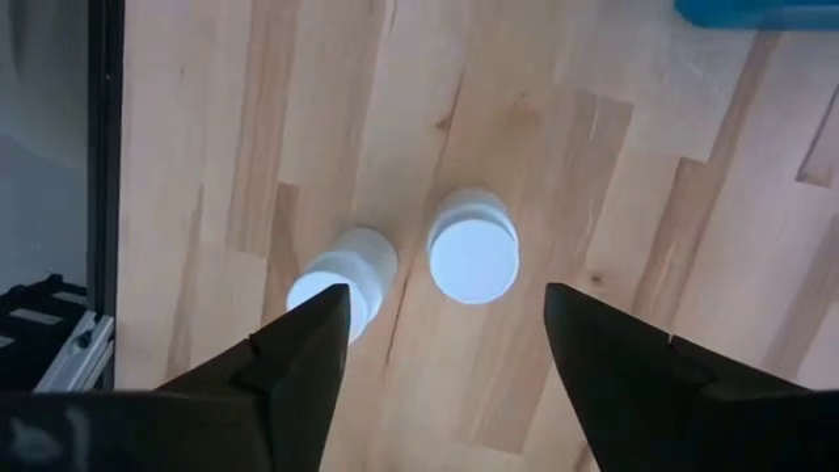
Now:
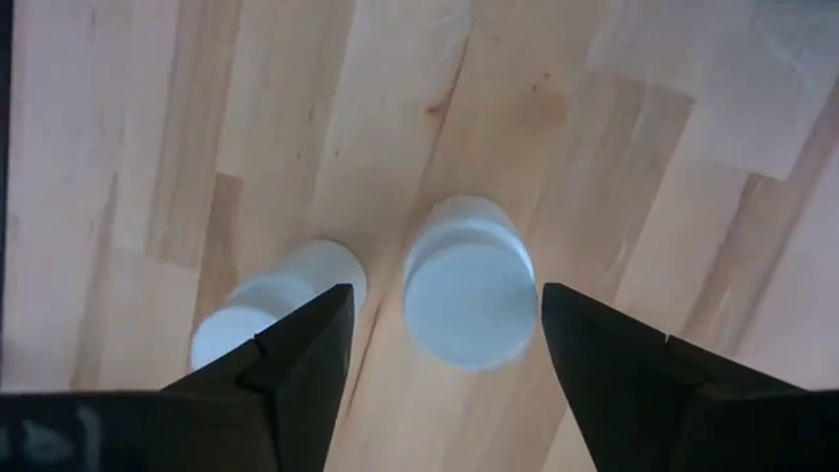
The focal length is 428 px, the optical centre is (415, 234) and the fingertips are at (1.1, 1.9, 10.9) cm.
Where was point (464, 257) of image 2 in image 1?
[468, 230]
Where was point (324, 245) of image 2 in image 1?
[362, 232]
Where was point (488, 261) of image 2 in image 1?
[485, 233]
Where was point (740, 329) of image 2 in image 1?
[682, 279]
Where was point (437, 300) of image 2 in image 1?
[453, 260]
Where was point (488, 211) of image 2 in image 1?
[486, 199]
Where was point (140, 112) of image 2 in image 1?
[219, 137]
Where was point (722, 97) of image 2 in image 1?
[655, 102]
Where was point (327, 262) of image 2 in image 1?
[365, 244]
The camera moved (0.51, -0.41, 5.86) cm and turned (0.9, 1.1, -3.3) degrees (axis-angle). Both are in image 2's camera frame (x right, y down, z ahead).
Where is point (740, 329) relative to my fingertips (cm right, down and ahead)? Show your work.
In image 1: (682, 279)
Lens distortion: small
Corrected for the turn = (682, 279) rotated by (-0.9, -1.1, 3.3) degrees = (668, 300)
Shift in x = 668 − 740 = -72 px
Pixels from centre = 668 − 415 = 253 px
Depth = (focal length × move right − pixels from centre × move ahead) ÷ shift = (428 × 0.51 − 253 × 5.86) ÷ (-72) = (218.28 − 1482.58) ÷ (-72) = -1264.3 ÷ (-72) = 17.6 cm
Right of the camera ≈ 13.6 cm
Down from the camera ≈ 4.0 cm
From the fingertips = (right, down, depth) − fingertips = (13.6, 4.0, 17.6) − (1.1, 1.9, 10.9) = (12.5, 2.1, 6.7) cm
Between the fingers? no
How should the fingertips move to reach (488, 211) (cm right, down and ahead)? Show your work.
In image 1: (486, 199)
Lens distortion: small, but the point shifts too little to triangulate reliably
Depth by eye ≈ 14.8 cm
Right of the camera = (x − centre x) × depth ÷ focal length = (488 − 415) × 14.8 ÷ 428 = 2.5 cm
Down from the camera = (y − centre y) × depth ÷ focal length = (211 − 234) × 14.8 ÷ 428 = -0.8 cm
From the fingertips = (right, down, depth) − fingertips = (2.5, -0.8, 14.8) − (1.1, 1.9, 10.9) = (1.4, -2.7, 3.9) cm
Between the fingers? no
